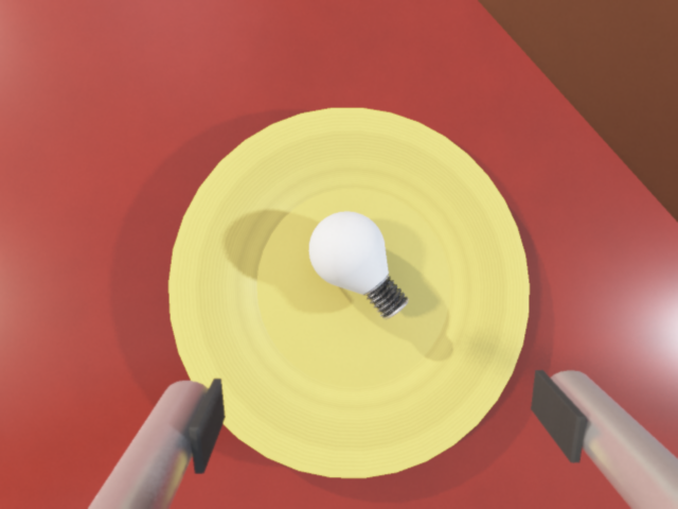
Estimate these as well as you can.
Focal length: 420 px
- Along the viewing direction, how far away is the plate at (327, 339), in inches? No need to be exact.
- approx. 9 inches
- Check: the bulb at (356, 260) nearer than 4 inches to camera?
- no
- Now find how far pixel (631, 244) is from the plate at (327, 339). Report lengths in inches. No need to be exact.
- approx. 8 inches
- At what distance from the camera does pixel (78, 218) appear, in inches? No need to be exact.
- approx. 8 inches
